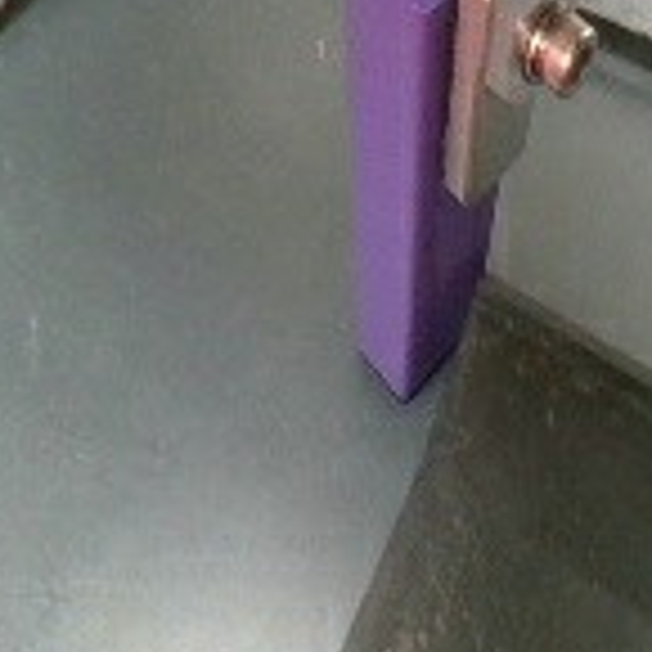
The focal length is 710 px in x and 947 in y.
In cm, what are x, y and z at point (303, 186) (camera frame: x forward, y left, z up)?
(23.1, 0.7, 3.5)

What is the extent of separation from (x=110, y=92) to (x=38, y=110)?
0.082 ft

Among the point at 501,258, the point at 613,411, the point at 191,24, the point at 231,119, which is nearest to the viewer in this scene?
the point at 613,411

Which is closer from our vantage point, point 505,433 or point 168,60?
point 505,433

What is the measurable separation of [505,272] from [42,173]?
0.506ft

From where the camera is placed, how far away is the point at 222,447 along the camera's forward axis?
19.4 centimetres

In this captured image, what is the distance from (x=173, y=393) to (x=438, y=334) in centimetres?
7.5

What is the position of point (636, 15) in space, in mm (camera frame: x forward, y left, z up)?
(239, -112, 84)

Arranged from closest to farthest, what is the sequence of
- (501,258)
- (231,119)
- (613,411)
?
(613,411) < (501,258) < (231,119)

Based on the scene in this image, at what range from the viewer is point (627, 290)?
0.21 meters

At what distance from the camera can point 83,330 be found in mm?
213

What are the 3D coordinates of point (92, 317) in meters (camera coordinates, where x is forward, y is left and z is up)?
(0.215, 0.069, 0.002)

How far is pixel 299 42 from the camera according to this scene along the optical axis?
0.858 feet

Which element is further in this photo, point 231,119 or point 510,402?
point 231,119

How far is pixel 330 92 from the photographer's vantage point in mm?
249

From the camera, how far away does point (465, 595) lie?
166 millimetres

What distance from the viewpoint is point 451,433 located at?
177 mm

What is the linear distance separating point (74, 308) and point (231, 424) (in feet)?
0.19

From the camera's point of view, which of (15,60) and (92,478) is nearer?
(92,478)

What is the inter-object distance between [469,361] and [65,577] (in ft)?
0.35

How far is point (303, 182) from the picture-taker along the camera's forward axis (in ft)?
0.76

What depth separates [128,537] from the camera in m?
0.19

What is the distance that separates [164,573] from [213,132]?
114 millimetres
